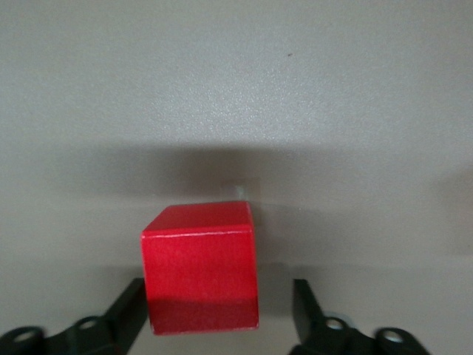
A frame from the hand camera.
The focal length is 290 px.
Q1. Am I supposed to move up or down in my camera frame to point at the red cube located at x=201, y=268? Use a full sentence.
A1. In the wrist camera image, pointing straight at the red cube located at x=201, y=268 requires the gripper to move up.

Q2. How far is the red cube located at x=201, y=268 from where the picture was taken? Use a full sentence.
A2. From the lens, the red cube located at x=201, y=268 is about 12.2 centimeters away.

